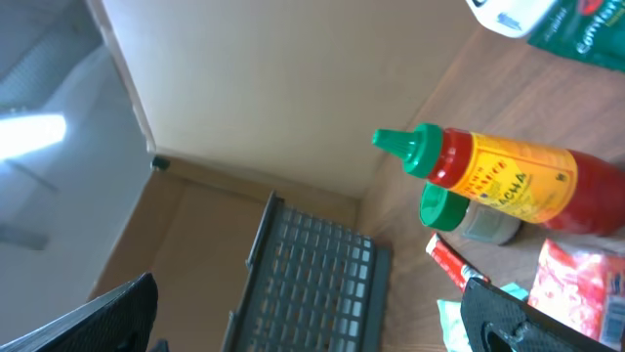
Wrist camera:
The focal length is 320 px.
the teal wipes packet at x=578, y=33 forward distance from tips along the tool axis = 246 mm
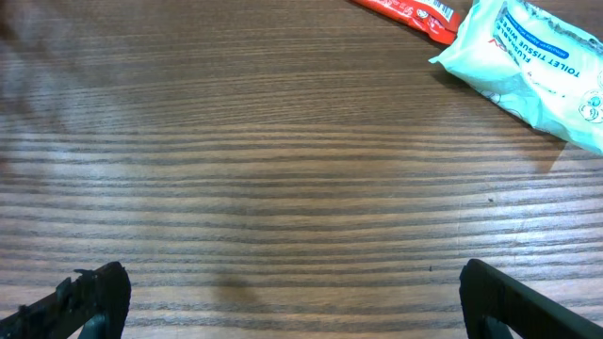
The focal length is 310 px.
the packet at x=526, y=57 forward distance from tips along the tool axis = 128 mm
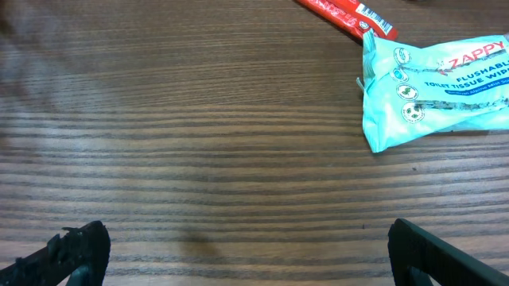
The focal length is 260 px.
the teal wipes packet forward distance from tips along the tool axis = 103 mm
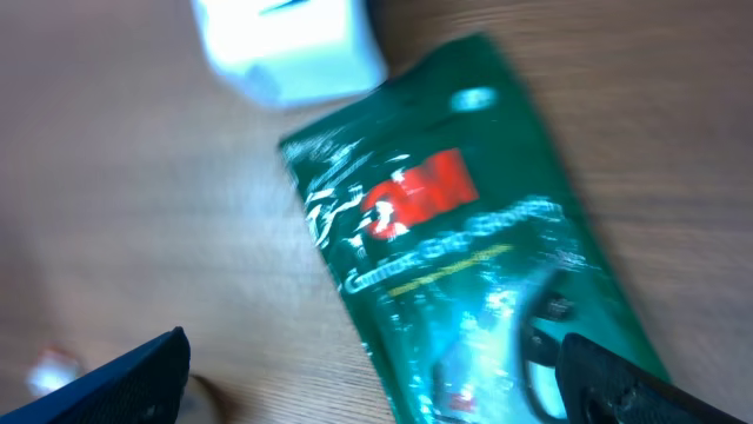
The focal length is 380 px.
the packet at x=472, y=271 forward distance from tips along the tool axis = 87 mm
